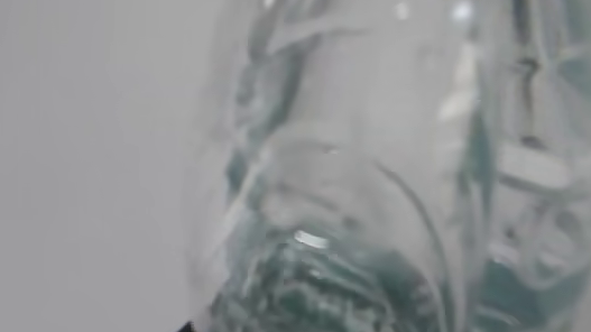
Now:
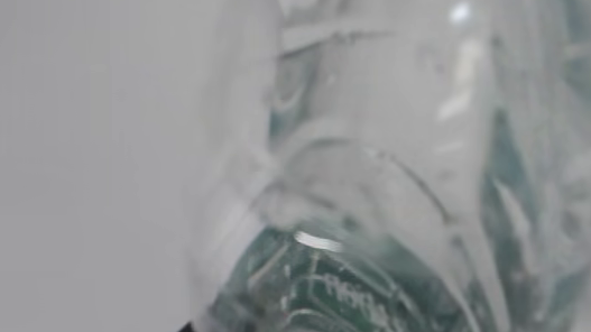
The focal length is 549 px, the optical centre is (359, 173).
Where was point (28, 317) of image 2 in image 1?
[2, 325]
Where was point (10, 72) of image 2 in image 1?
[1, 76]
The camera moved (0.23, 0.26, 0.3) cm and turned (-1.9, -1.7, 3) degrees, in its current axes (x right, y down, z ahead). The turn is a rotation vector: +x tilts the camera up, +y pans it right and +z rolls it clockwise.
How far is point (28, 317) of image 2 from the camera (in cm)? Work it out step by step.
Same point in image 1: (2, 325)
Lens distortion: small
Corrected for the turn = (2, 325) rotated by (1.9, 1.7, -3) degrees = (35, 320)
Parallax in x = 35 - 28 = 7 px, too small to triangulate
Depth by eye ~ 31.3 cm
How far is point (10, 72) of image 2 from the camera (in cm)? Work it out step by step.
Same point in image 1: (1, 76)
Lens distortion: small
Corrected for the turn = (1, 76) rotated by (1.9, 1.7, -3) degrees = (17, 77)
Parallax in x = 17 - 10 = 7 px, too small to triangulate
Depth by eye ~ 31.0 cm
